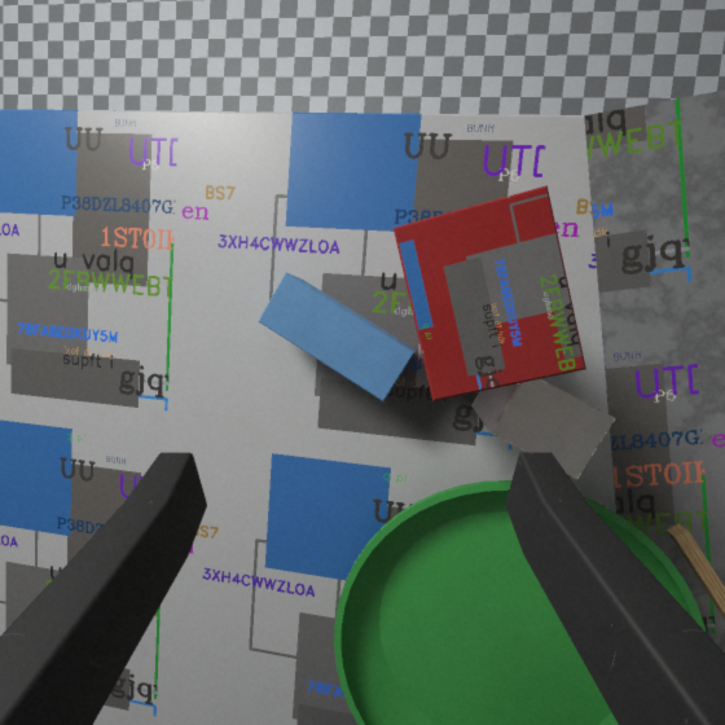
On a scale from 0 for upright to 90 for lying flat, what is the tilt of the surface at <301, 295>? 90 degrees
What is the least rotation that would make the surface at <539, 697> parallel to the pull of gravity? 90 degrees
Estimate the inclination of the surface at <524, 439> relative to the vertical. 90 degrees
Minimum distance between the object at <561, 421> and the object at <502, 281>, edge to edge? 0.007 meters
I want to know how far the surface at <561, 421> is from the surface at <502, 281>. 0.100 meters
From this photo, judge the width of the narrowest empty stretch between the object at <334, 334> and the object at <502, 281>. 0.005 meters
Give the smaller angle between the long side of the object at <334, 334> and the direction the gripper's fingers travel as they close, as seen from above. 32 degrees
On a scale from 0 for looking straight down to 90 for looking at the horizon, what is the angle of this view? 9 degrees
